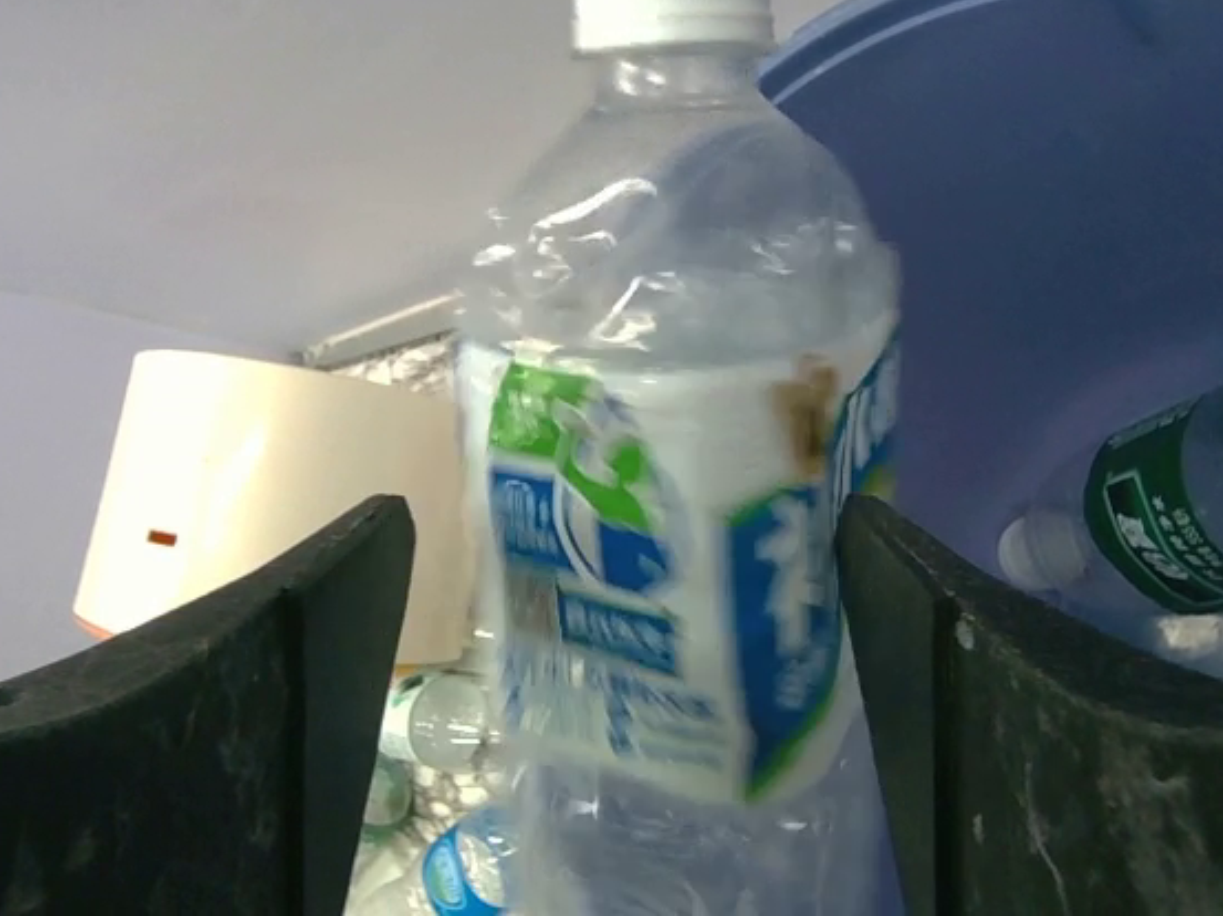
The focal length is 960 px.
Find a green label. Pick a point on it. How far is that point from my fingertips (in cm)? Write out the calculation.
Where the fingertips would meet: at (619, 510), depth ~ 14.9 cm
Green label: at (1142, 516), depth ~ 29.0 cm
Ahead = object depth - fingertip depth = 29.0 - 14.9 = 14.1 cm
Right of the fingertips ~ 15.2 cm
Down from the fingertips ~ 2.0 cm
Straight-line distance = sqrt(ahead**2 + right**2 + down**2) = sqrt(14.1**2 + 15.2**2 + 2.0**2) = 20.8 cm
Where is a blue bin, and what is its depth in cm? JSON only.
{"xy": [1135, 107], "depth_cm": 21.5}
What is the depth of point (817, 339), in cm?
13.3
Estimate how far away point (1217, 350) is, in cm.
36.7
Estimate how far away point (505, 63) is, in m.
0.465
